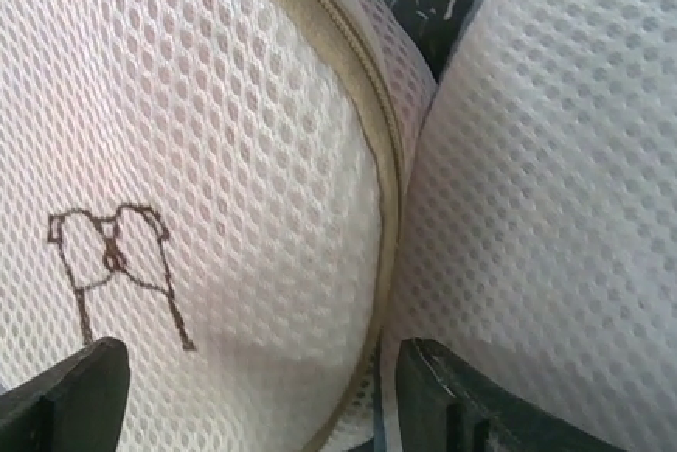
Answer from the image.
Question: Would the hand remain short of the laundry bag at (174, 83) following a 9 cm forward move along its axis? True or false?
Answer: false

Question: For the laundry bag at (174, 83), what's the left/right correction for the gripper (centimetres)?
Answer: left by 1.6 cm

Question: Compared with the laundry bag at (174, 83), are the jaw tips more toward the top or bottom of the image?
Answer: bottom

